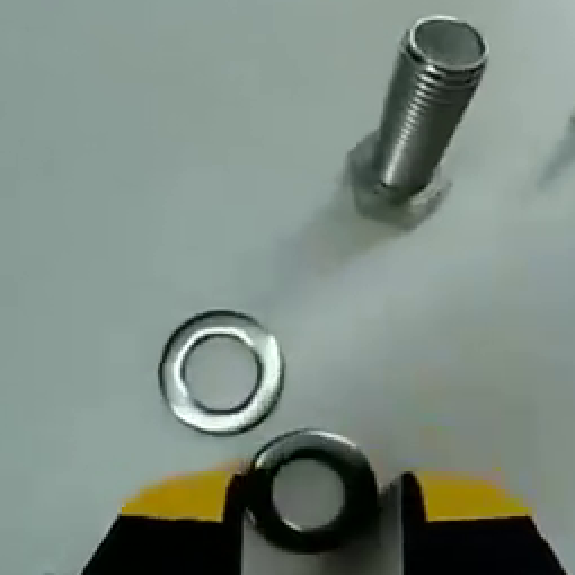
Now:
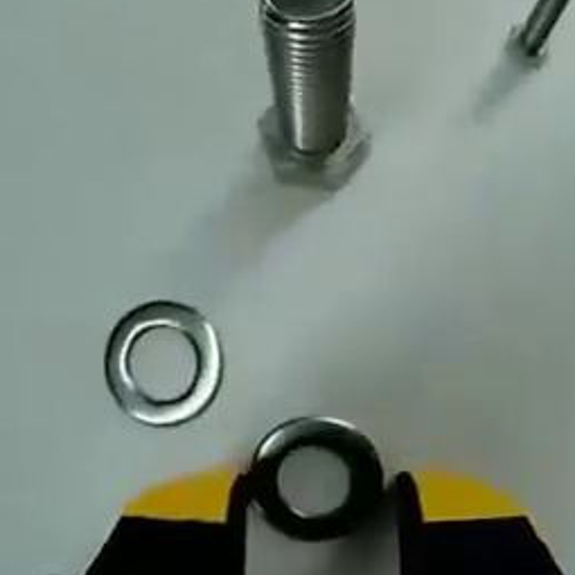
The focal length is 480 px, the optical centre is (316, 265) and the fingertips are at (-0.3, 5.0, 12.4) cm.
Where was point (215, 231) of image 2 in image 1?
[291, 252]
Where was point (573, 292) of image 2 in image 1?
out of view
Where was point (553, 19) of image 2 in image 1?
out of view
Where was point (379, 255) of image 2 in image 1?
[444, 296]
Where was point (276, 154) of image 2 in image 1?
[361, 185]
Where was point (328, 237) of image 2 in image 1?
[399, 272]
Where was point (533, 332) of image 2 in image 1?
[570, 383]
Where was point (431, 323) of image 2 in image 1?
[483, 364]
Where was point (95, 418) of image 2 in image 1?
[139, 419]
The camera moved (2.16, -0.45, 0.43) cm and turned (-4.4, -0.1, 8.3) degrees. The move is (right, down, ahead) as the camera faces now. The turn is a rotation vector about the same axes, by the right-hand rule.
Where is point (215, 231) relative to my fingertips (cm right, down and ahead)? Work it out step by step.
In image 1: (291, 252)
Lens distortion: small
Without the rotation = (291, 252) rotated by (4.4, 0.1, -8.3) degrees = (287, 219)
Disparity in x = 287 − 215 = 72 px
Pixels from centre = 287 − 316 = -29 px
Depth = (focal length × move right − pixels from centre × move ahead) / disparity = (480 × 2.16 − (-29) × 0.43) / 72 = (1036.8 − (-12.47)) / 72 = 1049.27 / 72 = 14.6 cm
Right of the camera = (x − centre x) × depth / focal length = (215 − 316) × 14.6 / 480 = -3.1 cm
Down from the camera = (y − centre y) × depth / focal length = (231 − 265) × 14.6 / 480 = -1.0 cm
From the fingertips = (right, down, depth) − fingertips = (-3.1, -1.0, 14.6) − (-0.3, 5.0, 12.4) = (-2.8, -6.0, 2.2) cm
Would the fingertips close on that exact spot? no
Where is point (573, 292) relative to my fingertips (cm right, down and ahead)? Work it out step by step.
In image 1: out of view, so can't triangulate
Estimated depth ≈ 13.6 cm
Right of the camera ≈ 8.1 cm
Down from the camera ≈ 0.9 cm
From the fingertips = (right, down, depth) − fingertips = (8.1, 0.9, 13.6) − (-0.3, 5.0, 12.4) = (8.4, -4.1, 1.2) cm
Would the fingertips close on that exact spot? no
